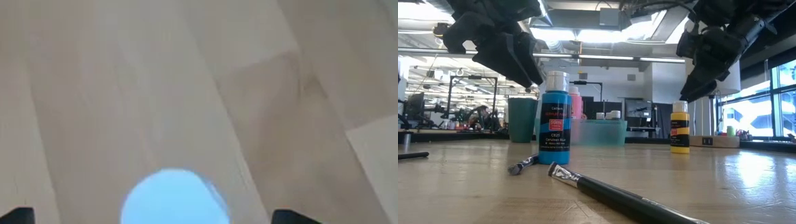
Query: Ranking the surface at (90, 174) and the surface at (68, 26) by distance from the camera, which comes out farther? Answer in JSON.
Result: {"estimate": "surface at (68, 26)"}
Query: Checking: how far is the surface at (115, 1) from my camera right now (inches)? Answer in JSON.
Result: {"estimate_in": 10}
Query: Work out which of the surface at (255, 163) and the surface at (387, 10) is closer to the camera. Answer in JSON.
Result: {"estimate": "surface at (255, 163)"}
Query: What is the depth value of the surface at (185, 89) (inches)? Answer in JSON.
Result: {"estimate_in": 9}
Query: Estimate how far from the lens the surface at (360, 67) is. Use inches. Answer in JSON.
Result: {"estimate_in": 9}
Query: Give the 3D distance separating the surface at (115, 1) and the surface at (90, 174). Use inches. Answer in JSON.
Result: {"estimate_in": 4}
